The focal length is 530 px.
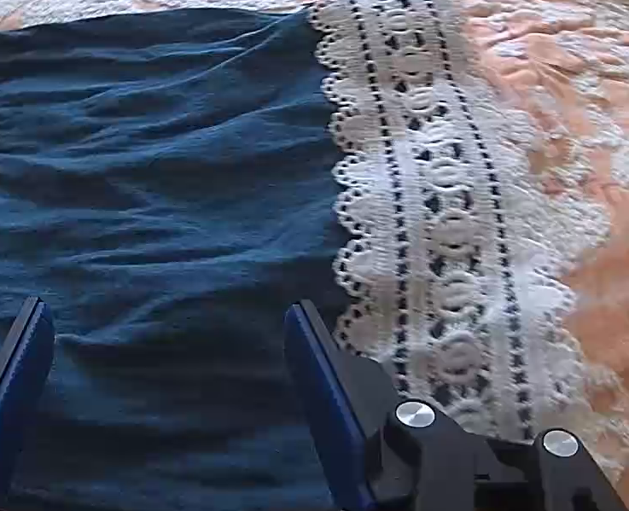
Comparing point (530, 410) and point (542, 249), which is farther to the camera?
point (542, 249)

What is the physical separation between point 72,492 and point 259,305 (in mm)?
79

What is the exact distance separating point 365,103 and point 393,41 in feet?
0.114

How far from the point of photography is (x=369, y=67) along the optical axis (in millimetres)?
195

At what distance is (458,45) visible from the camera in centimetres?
20.0

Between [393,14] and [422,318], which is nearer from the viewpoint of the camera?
[422,318]

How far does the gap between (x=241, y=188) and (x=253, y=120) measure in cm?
3.0

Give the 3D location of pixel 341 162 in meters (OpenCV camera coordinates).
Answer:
(0.010, -0.031, 0.178)

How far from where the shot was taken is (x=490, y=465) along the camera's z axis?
81 millimetres

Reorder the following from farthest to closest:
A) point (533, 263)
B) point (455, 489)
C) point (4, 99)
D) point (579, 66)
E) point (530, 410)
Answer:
point (579, 66)
point (4, 99)
point (533, 263)
point (530, 410)
point (455, 489)

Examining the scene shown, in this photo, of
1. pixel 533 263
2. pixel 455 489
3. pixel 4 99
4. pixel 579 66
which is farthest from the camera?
pixel 579 66

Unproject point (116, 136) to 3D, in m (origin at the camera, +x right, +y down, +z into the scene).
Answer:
(-0.077, -0.046, 0.191)

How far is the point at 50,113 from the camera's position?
194 millimetres

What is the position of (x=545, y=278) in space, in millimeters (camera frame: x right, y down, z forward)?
(75, 9, 157)

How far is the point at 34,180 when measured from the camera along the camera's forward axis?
18.0 centimetres

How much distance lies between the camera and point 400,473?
7.7cm

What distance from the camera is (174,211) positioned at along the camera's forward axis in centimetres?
17.3

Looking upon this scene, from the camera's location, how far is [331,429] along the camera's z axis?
91mm

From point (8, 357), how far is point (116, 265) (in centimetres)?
7.7

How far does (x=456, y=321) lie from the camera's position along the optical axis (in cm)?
14.9

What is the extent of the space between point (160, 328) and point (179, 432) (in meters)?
0.032

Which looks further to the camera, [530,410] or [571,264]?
[571,264]
